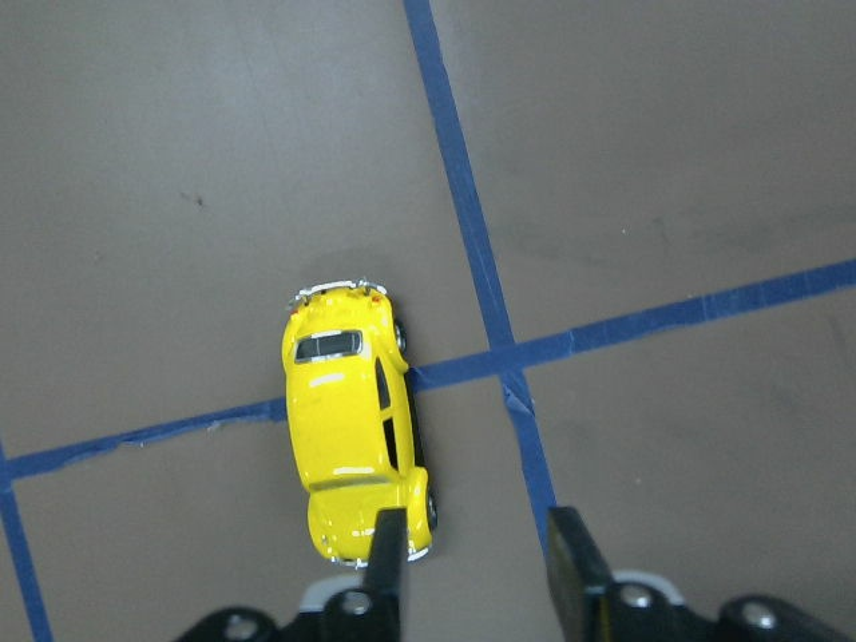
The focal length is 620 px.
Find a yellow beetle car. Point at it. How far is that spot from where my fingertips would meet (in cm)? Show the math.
Where the fingertips would meet: pixel (476, 545), depth ≈ 16.0 cm
Yellow beetle car: pixel (349, 400), depth ≈ 22.8 cm
Ahead = object depth - fingertip depth = 22.8 - 16.0 = 6.8 cm
Right of the fingertips ≈ -4.1 cm
Down from the fingertips ≈ -2.9 cm
Distance = √(ahead² + right² + down²) = √(6.8² + (-4.1)² + (-2.9)²) = 8.5 cm
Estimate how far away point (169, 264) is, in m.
0.270
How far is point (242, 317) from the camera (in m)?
0.266
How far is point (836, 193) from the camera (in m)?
0.227
